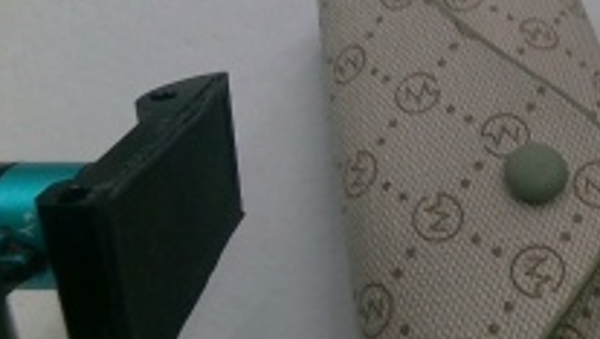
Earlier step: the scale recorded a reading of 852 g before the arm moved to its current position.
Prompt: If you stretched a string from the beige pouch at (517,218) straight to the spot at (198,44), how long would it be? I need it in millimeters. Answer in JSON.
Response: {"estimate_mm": 97}

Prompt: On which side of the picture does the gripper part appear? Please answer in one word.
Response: Left

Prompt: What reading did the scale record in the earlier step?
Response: 852 g

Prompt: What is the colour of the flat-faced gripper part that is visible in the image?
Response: The flat-faced gripper part is black.

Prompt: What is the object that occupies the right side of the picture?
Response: A patterned pouch or bag

